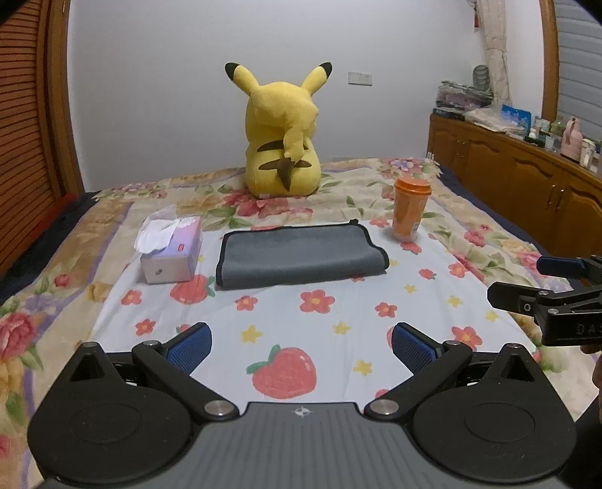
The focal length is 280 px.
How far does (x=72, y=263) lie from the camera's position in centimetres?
48.9

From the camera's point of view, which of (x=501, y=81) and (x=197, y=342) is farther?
(x=501, y=81)

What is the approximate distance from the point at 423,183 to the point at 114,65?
1.924 metres

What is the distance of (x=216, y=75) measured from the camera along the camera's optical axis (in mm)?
1393

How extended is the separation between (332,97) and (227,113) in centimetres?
69.4

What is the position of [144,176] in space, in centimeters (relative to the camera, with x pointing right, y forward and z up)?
(-109.7, 163.3, 57.3)

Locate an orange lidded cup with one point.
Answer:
[409,209]

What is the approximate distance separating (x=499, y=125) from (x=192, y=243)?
1.736 m

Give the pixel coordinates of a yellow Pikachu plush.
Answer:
(284,139)

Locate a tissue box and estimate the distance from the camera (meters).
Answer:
[171, 250], 0.446 meters

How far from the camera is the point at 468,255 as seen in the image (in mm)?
590

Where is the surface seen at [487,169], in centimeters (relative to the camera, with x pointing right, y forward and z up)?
(110.9, 136.7, 55.3)

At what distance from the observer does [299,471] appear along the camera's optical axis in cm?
4.0

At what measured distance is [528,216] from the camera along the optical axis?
111.6cm

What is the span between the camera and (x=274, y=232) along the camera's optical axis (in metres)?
0.607

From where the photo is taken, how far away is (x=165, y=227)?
0.494 metres

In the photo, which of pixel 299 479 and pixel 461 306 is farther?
pixel 461 306

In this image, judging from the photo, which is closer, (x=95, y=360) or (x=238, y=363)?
(x=95, y=360)

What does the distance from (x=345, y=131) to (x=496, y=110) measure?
1.104 metres

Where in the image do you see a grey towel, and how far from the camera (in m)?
(301,252), 0.534 m

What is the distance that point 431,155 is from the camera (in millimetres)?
1841
